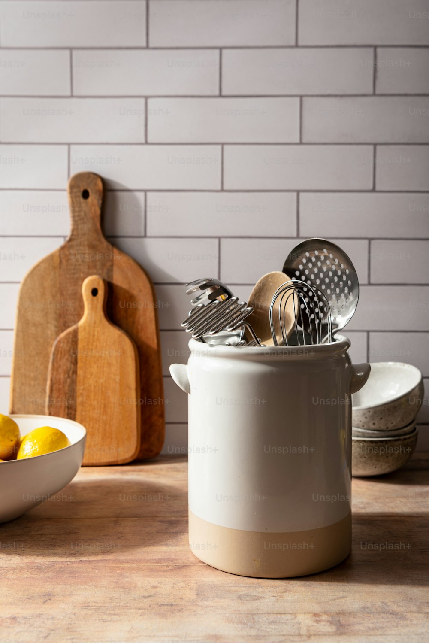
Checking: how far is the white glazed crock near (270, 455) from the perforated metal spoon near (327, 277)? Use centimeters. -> 25.1 cm.
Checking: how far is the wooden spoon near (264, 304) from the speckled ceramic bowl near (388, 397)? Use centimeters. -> 31.6 cm.
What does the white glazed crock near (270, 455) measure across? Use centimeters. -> 16.2 cm.
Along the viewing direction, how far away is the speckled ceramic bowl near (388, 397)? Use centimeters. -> 109.1 cm.
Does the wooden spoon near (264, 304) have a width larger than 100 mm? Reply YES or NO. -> NO.
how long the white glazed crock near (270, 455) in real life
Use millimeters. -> 232 mm.
